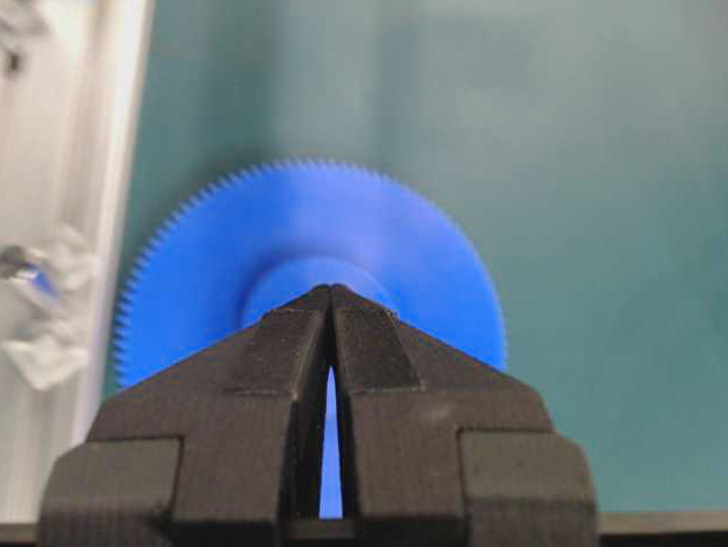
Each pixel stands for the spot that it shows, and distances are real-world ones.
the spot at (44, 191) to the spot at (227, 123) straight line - 8.5 centimeters
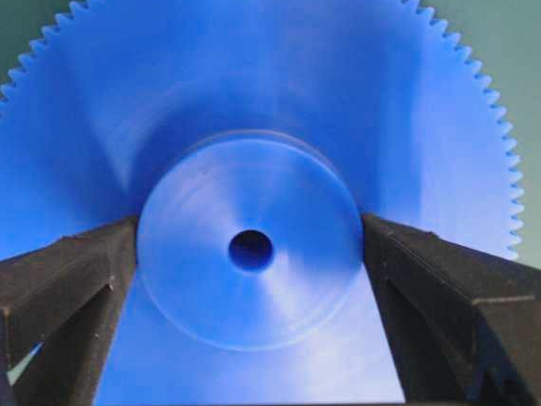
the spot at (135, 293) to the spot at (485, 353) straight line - 11.2 centimeters
